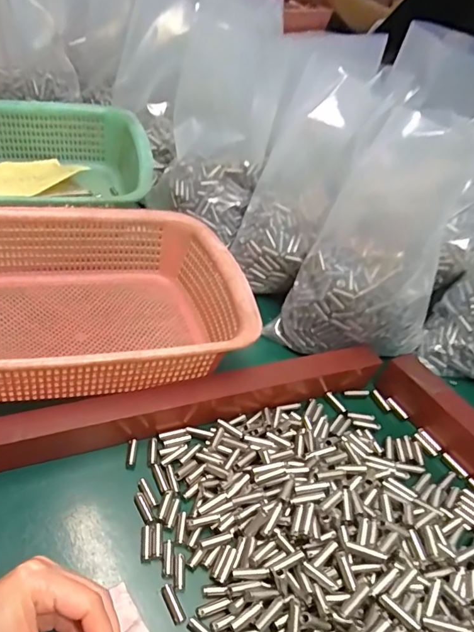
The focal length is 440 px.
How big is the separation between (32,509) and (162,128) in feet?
1.729

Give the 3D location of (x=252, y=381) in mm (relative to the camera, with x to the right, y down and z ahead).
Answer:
(10, 61, 388)

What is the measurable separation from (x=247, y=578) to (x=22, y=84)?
0.633 metres

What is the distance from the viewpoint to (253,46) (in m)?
0.558

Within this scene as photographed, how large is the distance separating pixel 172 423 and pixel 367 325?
20.1cm

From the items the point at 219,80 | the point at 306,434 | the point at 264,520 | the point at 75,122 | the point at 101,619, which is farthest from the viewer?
the point at 75,122

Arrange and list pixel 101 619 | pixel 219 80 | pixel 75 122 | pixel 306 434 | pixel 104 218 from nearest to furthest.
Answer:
pixel 101 619
pixel 306 434
pixel 104 218
pixel 219 80
pixel 75 122

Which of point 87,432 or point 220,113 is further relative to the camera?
point 220,113

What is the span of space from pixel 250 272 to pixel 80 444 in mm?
287

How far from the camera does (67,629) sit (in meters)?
0.219

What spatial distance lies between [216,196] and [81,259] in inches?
6.84

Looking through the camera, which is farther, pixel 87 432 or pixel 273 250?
pixel 273 250

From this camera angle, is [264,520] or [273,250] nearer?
[264,520]

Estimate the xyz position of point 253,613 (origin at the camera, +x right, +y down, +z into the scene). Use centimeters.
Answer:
(1.2, 19.4, 25.8)

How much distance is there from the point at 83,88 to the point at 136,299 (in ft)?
1.319

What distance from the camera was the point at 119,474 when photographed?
0.323 metres

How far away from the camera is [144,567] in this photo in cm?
27.5

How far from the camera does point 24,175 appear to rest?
0.570 m

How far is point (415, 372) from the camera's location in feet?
1.444

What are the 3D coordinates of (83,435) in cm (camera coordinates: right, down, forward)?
(-12.2, 9.5, 31.8)

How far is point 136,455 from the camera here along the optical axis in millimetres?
341

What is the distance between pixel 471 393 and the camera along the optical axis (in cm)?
55.6

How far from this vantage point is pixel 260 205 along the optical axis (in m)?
0.523
